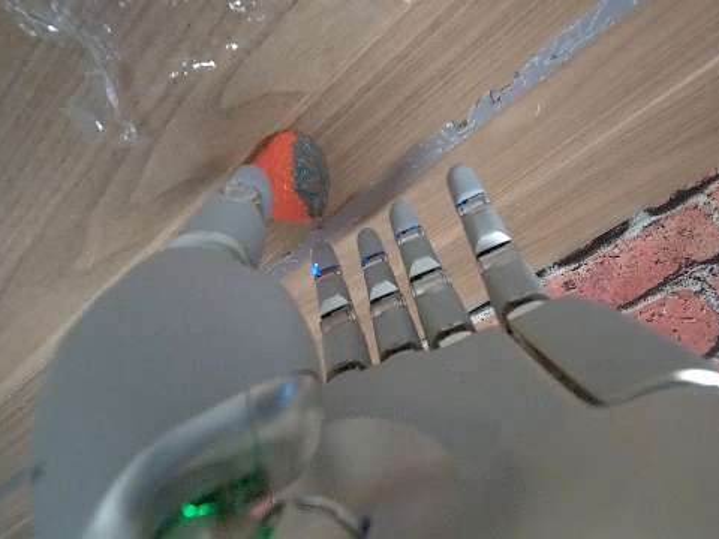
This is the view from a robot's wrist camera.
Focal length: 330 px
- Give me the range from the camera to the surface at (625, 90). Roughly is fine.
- 23 cm
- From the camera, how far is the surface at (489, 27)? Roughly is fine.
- 17 cm
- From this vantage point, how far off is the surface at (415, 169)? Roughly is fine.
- 22 cm
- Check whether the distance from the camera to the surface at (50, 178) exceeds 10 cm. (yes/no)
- yes
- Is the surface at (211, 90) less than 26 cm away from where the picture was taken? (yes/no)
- yes
